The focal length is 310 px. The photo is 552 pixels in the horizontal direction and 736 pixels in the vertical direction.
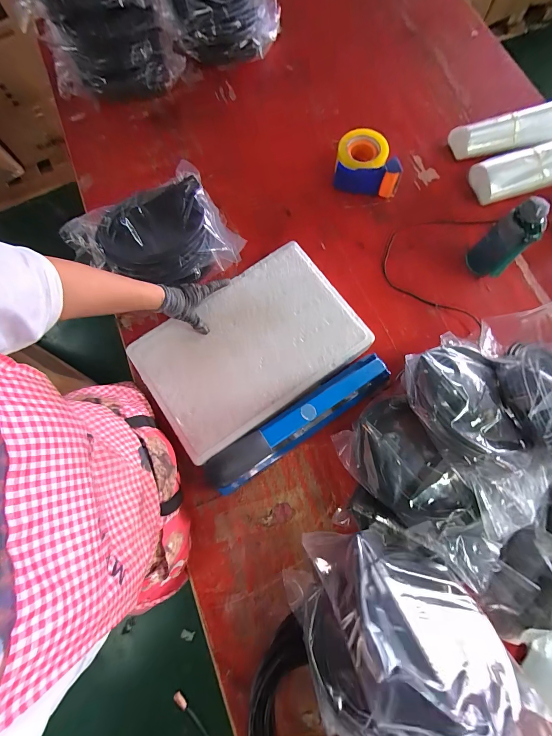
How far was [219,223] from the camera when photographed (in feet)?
2.153

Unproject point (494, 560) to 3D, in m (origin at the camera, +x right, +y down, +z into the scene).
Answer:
(0.364, 0.320, 0.508)

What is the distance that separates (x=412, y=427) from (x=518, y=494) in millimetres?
190

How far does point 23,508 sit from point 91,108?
3.399 feet

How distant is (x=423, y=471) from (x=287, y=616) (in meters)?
0.351

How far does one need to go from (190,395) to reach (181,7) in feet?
3.029

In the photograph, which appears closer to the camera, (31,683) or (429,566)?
(31,683)

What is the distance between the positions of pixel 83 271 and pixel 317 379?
0.412m

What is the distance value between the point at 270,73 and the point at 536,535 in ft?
3.998

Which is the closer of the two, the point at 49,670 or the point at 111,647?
the point at 49,670

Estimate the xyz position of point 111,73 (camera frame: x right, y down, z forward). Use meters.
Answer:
(-0.407, -0.728, 0.753)

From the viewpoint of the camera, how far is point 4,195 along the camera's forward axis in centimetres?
148.1

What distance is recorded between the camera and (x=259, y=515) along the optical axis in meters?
0.593

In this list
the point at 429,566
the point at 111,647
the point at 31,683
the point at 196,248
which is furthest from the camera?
the point at 111,647

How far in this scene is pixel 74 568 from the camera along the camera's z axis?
246 millimetres

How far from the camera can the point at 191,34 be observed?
0.731 meters

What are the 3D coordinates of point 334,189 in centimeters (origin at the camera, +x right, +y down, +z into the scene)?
(14.1, -42.8, 73.0)

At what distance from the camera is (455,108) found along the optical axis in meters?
0.740

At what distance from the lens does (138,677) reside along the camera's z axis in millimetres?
1026

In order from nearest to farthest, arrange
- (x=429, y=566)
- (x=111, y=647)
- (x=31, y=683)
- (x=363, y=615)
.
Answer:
(x=31, y=683), (x=363, y=615), (x=429, y=566), (x=111, y=647)

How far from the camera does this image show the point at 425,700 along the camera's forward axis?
0.350m

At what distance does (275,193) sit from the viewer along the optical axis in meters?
0.770
